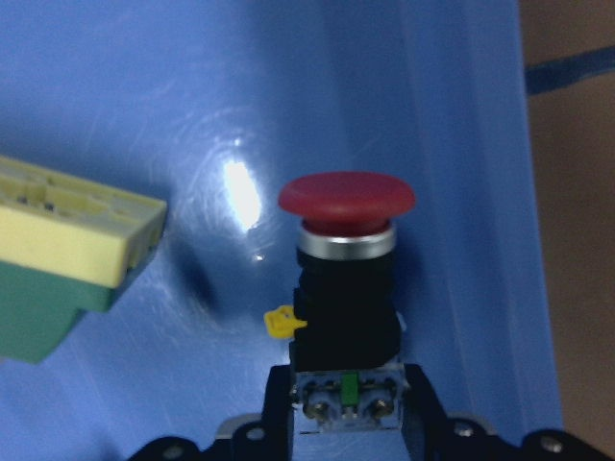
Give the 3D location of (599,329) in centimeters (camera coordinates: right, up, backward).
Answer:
(12.3, -4.3, -19.4)

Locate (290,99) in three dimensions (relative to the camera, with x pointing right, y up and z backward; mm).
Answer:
(-8, 45, -153)

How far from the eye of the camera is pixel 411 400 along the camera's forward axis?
13.4 cm

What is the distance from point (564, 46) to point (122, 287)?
0.544ft

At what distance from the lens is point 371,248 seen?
12.7 cm

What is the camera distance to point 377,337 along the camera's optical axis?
0.137m

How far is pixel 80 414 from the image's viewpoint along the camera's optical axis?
0.187 meters

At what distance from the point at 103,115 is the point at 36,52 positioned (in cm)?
2.7

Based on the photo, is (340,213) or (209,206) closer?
(340,213)

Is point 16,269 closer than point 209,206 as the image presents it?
Yes

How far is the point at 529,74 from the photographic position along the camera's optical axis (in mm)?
157

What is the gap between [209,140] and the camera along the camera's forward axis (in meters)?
0.156

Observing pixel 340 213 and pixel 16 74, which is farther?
pixel 16 74

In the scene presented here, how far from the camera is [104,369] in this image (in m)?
0.181

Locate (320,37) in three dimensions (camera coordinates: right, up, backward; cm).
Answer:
(0.2, 6.4, -14.8)

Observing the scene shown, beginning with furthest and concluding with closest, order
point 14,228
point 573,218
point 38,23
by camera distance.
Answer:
point 573,218 > point 38,23 > point 14,228

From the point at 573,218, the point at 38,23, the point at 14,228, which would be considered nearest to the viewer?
the point at 14,228

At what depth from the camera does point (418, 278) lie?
17.8 cm

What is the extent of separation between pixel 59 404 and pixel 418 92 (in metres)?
0.187

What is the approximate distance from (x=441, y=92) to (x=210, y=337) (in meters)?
0.127

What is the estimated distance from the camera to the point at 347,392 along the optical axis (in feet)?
0.456

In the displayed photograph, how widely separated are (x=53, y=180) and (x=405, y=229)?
0.401 feet

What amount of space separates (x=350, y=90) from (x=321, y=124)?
0.015 meters
